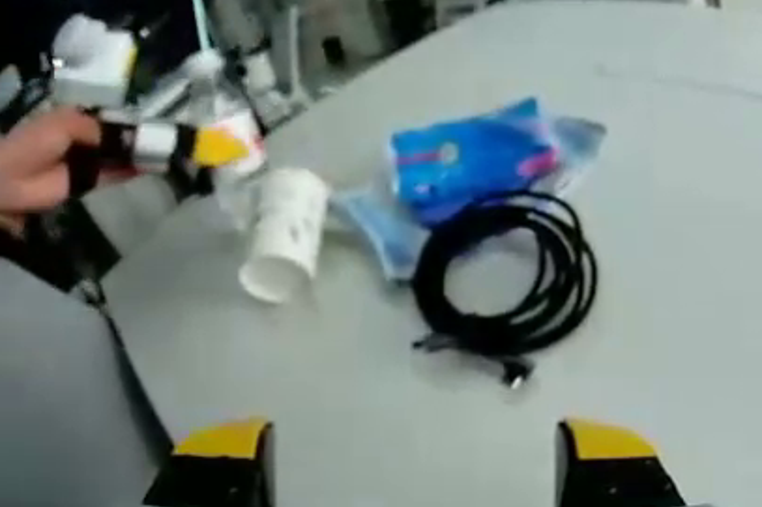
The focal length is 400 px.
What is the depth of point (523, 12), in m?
0.829
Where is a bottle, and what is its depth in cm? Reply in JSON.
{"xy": [216, 103], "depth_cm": 29.5}
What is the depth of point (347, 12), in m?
3.470
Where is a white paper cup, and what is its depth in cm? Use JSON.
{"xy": [294, 197], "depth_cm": 27.5}
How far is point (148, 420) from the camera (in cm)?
25.6
